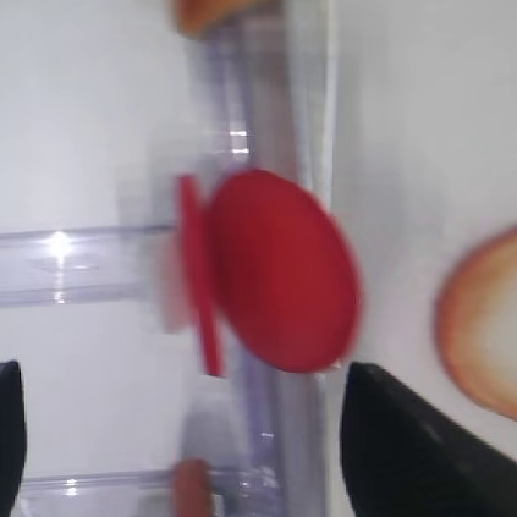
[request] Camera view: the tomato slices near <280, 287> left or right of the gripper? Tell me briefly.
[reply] That's right.
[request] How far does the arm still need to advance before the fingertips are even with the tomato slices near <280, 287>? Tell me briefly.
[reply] The tomato slices near <280, 287>: 8.9 cm.
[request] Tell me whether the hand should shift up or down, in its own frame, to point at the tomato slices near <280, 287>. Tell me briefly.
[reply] You'd move down.
